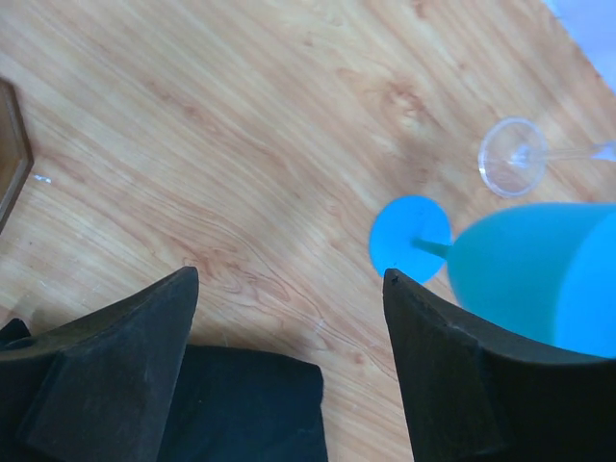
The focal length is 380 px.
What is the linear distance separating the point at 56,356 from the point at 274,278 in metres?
0.213

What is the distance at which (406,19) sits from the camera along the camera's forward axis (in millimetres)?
281

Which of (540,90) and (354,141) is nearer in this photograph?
(354,141)

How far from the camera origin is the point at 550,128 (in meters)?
0.331

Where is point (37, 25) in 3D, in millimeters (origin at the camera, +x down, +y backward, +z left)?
(-120, -218, 158)

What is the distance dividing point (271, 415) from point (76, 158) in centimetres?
20.5

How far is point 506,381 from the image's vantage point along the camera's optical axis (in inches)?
2.38

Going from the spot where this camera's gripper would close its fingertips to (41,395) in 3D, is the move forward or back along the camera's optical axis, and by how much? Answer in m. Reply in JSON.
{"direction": "back", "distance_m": 0.087}

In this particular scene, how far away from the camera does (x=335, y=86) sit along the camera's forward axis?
0.273 m

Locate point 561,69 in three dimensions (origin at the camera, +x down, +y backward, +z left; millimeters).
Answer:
(-140, -327, -226)

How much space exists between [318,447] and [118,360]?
8.44 inches

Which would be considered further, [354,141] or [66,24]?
[354,141]

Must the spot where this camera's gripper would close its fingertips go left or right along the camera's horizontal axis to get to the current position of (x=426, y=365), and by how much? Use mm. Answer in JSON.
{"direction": "right", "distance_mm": 38}

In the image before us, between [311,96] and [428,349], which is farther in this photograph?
[311,96]

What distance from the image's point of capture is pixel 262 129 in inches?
10.31

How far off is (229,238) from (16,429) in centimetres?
20.7

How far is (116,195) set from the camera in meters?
0.241

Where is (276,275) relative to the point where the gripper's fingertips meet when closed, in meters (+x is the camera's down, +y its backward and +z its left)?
(0.015, -0.129, 0.015)

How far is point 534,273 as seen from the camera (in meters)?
0.149

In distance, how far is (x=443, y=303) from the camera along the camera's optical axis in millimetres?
104

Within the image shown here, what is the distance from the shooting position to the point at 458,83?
11.82 inches

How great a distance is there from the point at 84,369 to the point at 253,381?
179 mm

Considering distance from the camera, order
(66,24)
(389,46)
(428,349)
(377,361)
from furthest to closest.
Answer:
(377,361) → (389,46) → (66,24) → (428,349)

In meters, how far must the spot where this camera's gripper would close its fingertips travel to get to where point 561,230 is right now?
0.113

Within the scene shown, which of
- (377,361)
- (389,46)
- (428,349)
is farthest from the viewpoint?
(377,361)

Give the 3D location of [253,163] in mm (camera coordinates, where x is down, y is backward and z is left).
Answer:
(-46, -263, 36)

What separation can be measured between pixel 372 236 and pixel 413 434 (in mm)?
194
